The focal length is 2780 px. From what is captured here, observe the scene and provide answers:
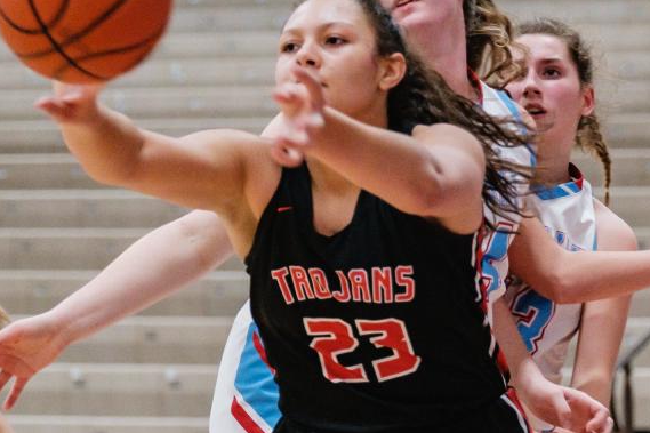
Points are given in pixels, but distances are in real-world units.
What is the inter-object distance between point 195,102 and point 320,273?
55.9ft

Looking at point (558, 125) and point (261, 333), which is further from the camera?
point (558, 125)

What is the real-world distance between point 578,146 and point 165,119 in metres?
13.9

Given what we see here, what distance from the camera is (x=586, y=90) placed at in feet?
24.1

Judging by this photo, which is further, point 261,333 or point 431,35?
point 431,35

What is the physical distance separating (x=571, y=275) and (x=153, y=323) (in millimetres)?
11077

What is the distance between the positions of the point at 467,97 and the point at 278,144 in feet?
6.20

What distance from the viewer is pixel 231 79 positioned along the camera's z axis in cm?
2294

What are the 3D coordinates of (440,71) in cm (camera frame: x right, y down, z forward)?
(25, -32, 610)

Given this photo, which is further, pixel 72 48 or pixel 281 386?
pixel 281 386

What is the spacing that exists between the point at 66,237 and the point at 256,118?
9.73 feet

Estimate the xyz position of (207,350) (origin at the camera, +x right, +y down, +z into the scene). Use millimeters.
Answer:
(-709, 806, 16760)

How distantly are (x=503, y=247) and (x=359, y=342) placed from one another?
1.00 m

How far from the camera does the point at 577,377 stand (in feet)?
21.5

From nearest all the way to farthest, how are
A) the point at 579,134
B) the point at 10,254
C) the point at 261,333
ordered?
the point at 261,333, the point at 579,134, the point at 10,254

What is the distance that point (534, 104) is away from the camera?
279 inches

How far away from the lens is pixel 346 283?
188 inches

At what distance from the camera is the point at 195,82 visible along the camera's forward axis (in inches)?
907

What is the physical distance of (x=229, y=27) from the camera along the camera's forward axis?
24.4m

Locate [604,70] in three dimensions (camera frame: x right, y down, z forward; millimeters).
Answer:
(773, -404, 7706)

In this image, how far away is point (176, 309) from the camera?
1792cm

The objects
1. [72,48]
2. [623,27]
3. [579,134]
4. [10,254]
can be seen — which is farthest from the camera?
[623,27]

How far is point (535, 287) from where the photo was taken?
6.18m
